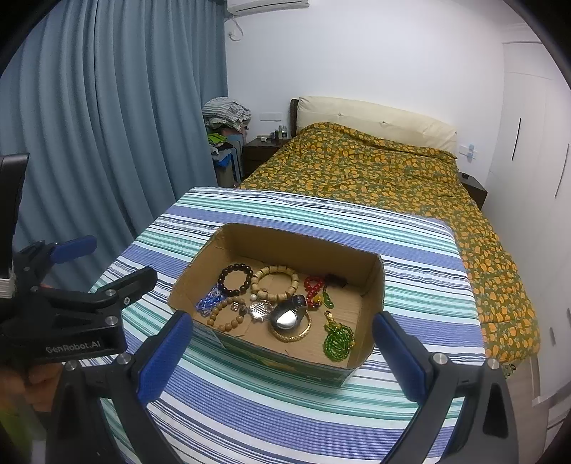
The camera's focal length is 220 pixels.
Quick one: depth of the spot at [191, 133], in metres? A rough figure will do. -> I'd estimate 1.54m.
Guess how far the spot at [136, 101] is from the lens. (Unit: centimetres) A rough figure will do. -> It's 100cm away.
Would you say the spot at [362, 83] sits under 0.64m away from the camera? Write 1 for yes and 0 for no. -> 0
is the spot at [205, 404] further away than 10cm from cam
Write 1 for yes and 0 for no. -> 1
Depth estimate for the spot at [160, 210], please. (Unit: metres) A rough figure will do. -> Its depth is about 1.55m.
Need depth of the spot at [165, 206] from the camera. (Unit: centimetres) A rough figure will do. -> That's 158cm.
